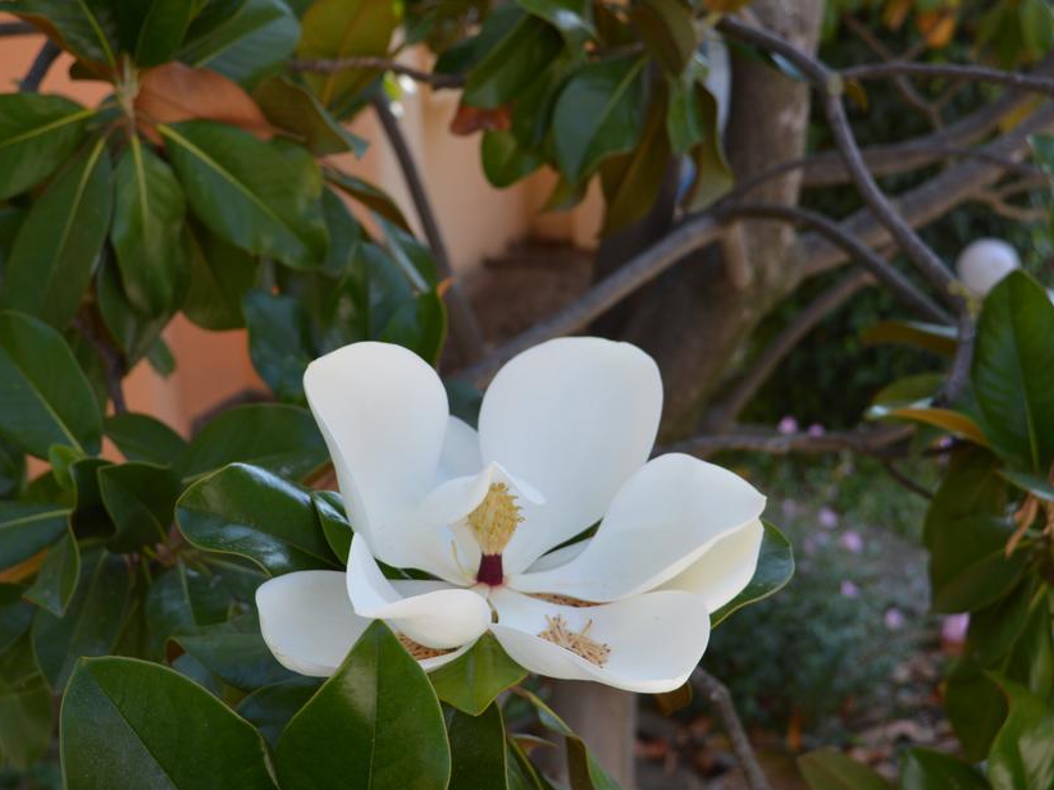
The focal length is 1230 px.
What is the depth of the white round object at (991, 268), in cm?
202.5
